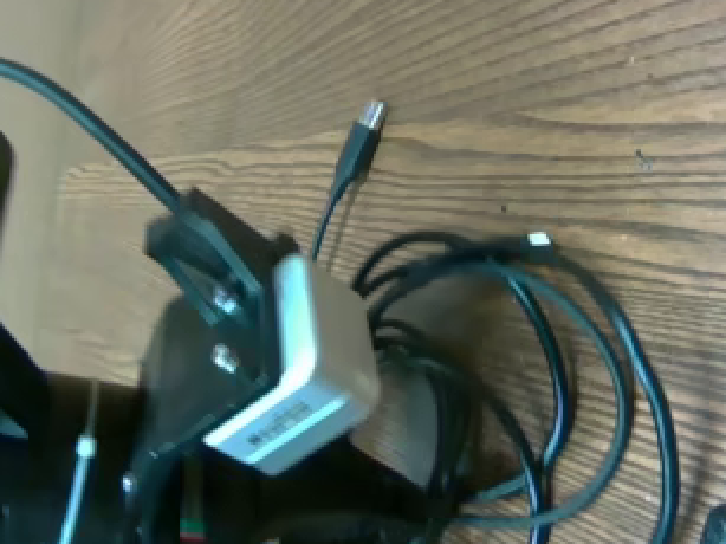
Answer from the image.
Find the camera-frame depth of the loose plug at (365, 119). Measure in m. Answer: ~0.36 meters
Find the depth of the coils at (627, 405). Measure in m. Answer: ~0.23 meters
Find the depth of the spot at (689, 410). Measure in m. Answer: ~0.22 meters
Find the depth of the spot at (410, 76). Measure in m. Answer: ~0.34 meters
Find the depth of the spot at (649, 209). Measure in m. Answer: ~0.23 meters
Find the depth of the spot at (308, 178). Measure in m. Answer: ~0.40 meters
